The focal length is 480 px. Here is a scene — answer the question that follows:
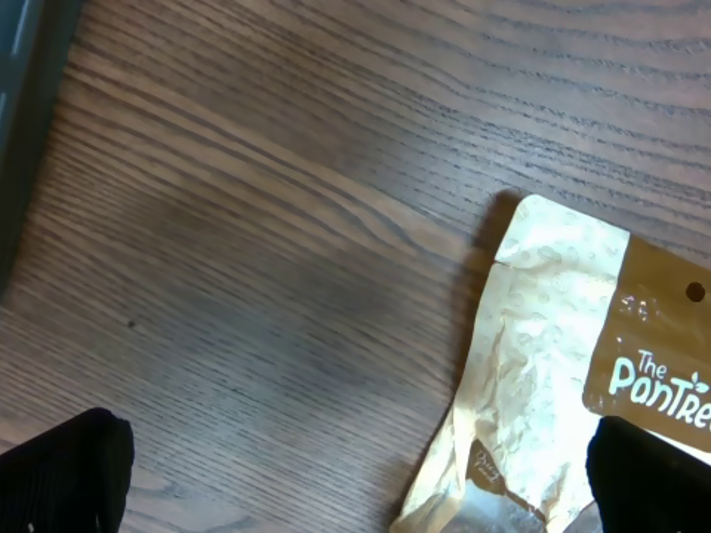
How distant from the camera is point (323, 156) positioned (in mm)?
192

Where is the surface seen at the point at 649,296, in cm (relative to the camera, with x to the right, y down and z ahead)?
(11.0, 1.1, 17.8)

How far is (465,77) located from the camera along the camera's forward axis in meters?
0.185

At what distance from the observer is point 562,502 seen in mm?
177

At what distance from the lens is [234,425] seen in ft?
0.712

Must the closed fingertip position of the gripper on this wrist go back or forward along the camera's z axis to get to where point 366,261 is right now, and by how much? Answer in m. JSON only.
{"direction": "forward", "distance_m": 0.105}

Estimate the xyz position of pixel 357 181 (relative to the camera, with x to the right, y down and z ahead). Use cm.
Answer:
(0.1, -3.4, 19.4)

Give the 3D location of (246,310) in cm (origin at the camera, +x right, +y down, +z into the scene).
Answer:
(-4.7, 1.9, 20.6)

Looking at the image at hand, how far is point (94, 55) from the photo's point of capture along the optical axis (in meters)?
0.187

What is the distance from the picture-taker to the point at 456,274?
0.200 metres

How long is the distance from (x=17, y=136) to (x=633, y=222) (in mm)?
242

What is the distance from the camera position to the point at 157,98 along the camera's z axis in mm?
190

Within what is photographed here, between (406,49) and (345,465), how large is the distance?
179 mm

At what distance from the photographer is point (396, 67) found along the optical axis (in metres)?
0.185

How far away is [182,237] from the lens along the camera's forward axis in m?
0.201

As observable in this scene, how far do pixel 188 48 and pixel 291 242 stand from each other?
0.085m

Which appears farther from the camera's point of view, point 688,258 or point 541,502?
point 688,258

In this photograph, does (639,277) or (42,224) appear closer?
(639,277)

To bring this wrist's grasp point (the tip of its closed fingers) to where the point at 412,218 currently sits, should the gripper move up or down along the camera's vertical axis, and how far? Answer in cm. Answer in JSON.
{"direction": "up", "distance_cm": 5.4}

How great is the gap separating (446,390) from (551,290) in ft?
0.216

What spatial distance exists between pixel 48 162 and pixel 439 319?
6.88 inches

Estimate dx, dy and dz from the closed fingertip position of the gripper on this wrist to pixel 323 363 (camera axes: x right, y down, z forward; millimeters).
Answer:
(-13, 8, 115)

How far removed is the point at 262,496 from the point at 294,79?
186mm

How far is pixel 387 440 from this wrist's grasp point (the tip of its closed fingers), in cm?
13.0

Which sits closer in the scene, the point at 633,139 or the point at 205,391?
the point at 633,139
